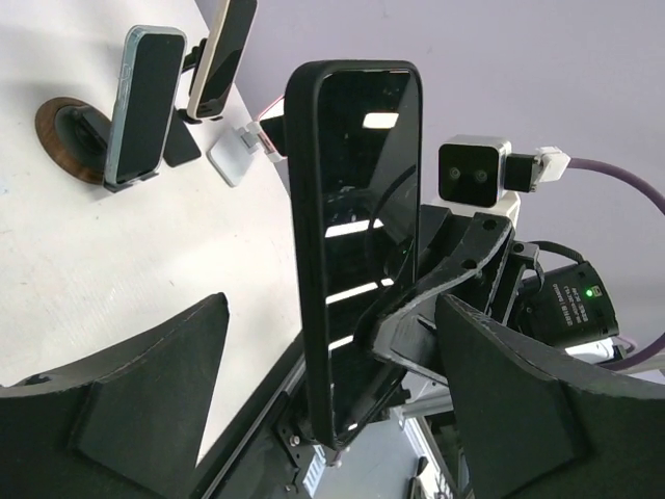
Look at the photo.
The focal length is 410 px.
<question>If the round brown stand at (73, 129) were pushed to the right in the image, would it end up nearer the photo's centre?</question>
<answer>yes</answer>
<question>Where should a text box go to avoid covering the round brown stand at (73, 129), right or left?</question>
<answer>right</answer>
